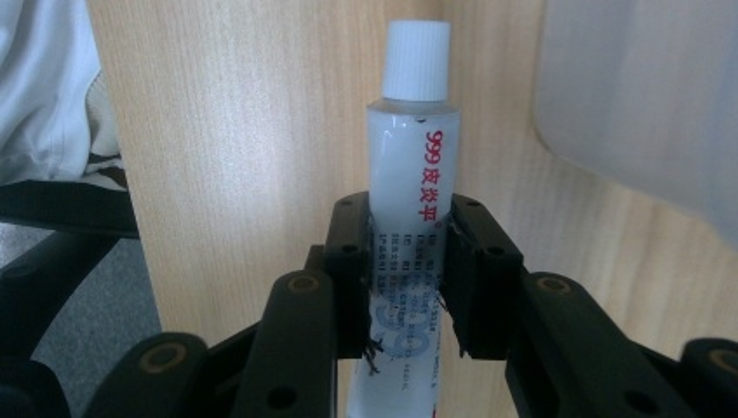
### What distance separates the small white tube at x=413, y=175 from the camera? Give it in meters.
It's 0.085 meters away.

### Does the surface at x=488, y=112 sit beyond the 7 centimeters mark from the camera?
Yes

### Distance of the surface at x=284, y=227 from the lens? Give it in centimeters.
17.6 centimeters.

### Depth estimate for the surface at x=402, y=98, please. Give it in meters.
Somewhere near 0.084 meters.

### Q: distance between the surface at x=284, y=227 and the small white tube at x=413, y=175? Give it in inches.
Somewhere around 4.1 inches.

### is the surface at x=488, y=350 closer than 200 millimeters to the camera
Yes

